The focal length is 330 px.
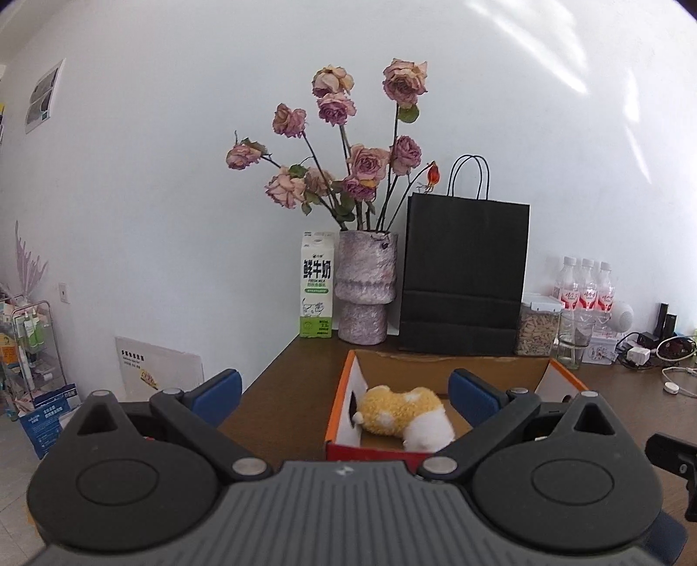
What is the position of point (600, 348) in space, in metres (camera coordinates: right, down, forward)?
(0.580, 0.129, 0.564)

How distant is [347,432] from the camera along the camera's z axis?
0.316 meters

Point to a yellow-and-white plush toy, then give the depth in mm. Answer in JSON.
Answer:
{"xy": [405, 416], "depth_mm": 351}

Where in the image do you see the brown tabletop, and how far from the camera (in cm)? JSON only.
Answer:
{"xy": [283, 392], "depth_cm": 48.2}

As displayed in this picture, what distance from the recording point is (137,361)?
98.0 centimetres

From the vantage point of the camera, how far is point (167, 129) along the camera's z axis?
0.798 metres

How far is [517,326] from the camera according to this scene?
616 mm

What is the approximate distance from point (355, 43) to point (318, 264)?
0.590 meters

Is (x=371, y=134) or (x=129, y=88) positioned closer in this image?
(x=371, y=134)

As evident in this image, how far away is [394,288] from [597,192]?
23.67 inches

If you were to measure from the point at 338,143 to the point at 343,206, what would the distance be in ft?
0.643

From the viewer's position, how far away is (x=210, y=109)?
30.07 inches

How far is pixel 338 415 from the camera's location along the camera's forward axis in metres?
0.306

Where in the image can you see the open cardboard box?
(449, 364)

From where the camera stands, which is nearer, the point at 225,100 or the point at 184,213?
the point at 225,100

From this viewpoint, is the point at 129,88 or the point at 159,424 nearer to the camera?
the point at 159,424

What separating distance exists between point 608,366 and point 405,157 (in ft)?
2.112

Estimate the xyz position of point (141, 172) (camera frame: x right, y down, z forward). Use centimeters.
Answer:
(-65.0, -38.0, 84.0)

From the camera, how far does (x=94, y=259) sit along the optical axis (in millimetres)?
945

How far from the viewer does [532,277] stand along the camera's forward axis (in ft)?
2.300
